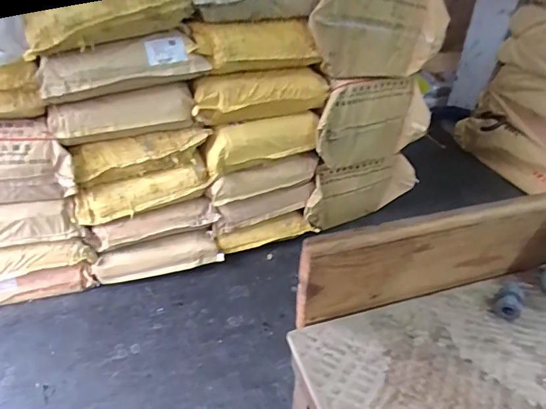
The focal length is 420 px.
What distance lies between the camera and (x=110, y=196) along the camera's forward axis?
124.7cm

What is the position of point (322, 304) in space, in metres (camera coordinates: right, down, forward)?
(0.048, 0.096, 0.404)

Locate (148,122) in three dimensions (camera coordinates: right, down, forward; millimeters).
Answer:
(-350, -230, 1181)

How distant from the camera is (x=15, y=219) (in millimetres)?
1166

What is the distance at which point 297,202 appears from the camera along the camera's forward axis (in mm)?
1515

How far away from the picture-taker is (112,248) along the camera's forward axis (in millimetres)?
1331

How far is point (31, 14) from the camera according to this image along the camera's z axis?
999 millimetres

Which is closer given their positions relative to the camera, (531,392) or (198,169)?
(531,392)

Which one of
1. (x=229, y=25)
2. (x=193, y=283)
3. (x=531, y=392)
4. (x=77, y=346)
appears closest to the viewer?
(x=531, y=392)

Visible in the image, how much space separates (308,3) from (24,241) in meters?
1.092

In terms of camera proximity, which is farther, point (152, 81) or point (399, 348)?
point (152, 81)

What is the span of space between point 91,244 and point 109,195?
0.568ft

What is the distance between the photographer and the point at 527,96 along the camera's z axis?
1863 mm

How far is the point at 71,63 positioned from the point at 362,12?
2.685 feet

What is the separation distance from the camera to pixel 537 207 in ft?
1.362

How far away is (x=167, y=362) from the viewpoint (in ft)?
3.913

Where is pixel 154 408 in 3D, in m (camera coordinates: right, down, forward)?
(-0.304, 0.525, 1.082)

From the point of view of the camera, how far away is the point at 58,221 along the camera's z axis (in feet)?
4.011

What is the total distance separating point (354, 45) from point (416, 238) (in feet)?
3.378

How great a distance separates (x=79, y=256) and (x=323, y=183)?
2.797ft

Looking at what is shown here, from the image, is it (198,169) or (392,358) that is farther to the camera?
(198,169)

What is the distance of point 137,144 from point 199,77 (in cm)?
26.6

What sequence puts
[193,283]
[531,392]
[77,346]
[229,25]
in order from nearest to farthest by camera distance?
[531,392]
[229,25]
[77,346]
[193,283]
